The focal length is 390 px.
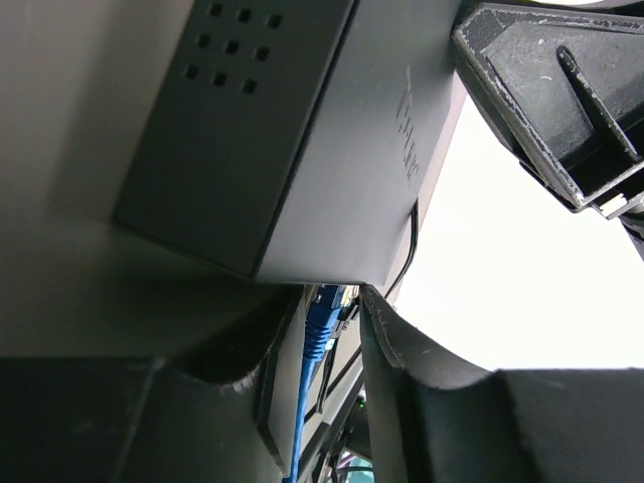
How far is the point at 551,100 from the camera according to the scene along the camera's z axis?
0.452 ft

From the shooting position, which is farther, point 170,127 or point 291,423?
point 291,423

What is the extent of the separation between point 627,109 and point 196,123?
0.515 feet

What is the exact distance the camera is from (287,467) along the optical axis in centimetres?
8.9

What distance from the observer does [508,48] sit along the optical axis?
5.09 inches

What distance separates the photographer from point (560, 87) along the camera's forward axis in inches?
5.35

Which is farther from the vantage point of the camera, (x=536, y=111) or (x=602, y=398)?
(x=536, y=111)

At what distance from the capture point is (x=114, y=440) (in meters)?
0.030

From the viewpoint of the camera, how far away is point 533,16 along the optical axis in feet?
0.416

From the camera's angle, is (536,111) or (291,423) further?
(536,111)

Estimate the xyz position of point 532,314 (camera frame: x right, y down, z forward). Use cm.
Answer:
(35.7, 12.5, 67.8)

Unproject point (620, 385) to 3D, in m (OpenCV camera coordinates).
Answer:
(0.024, 0.012, 0.032)

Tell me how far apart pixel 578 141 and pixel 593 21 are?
4.0cm

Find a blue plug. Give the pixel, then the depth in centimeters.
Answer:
(322, 311), 15.6 centimeters

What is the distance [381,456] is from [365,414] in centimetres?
45.1

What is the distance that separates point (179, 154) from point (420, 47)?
3.21 inches

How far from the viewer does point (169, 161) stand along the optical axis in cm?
6.0

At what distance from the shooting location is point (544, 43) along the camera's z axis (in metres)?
0.129
